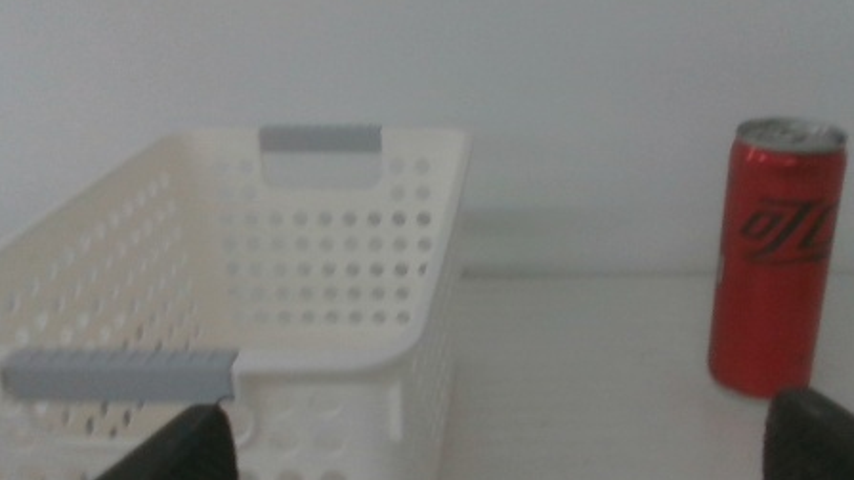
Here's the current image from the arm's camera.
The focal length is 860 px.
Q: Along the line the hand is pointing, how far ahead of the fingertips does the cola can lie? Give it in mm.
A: about 303 mm
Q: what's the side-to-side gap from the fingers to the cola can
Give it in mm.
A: right by 152 mm
